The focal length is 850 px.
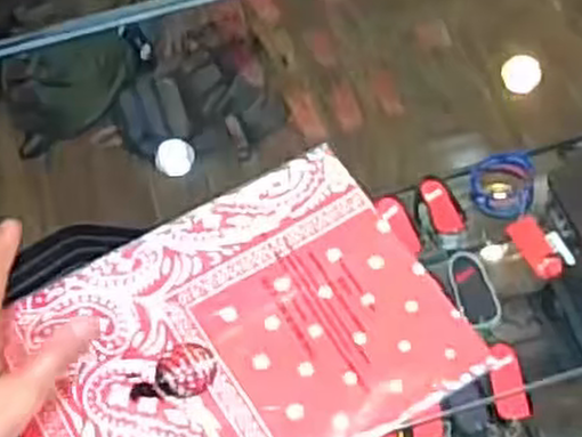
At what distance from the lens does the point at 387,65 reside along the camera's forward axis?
7.270ft

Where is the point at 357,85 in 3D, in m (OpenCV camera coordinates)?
(0.172, -0.338, 2.224)

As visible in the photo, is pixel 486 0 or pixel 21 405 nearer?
pixel 21 405

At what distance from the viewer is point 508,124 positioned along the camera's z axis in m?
2.161

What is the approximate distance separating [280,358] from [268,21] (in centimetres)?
175.1

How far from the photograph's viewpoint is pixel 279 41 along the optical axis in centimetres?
218.8

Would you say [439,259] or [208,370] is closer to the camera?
[208,370]

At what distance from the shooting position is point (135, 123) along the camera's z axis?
2.118m

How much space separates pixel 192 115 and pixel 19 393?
1.717 metres

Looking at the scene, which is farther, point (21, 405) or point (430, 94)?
point (430, 94)

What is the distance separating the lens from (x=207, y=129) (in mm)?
2067

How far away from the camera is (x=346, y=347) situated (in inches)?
20.14

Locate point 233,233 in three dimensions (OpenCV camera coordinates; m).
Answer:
(-0.038, 0.010, 0.566)

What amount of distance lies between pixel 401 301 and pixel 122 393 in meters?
0.178

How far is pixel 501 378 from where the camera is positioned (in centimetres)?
77.9

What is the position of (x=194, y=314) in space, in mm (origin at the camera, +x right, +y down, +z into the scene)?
(-60, 60, 533)

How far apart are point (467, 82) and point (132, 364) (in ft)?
5.818

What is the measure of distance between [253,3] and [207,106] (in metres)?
0.283

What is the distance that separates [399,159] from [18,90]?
0.974 m

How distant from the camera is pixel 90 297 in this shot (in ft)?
1.787

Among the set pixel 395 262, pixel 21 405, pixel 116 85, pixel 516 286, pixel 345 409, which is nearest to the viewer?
pixel 21 405

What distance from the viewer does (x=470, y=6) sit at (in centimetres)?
219.2

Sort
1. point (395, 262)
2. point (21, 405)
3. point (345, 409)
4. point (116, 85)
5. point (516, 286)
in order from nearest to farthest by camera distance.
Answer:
point (21, 405), point (345, 409), point (395, 262), point (516, 286), point (116, 85)
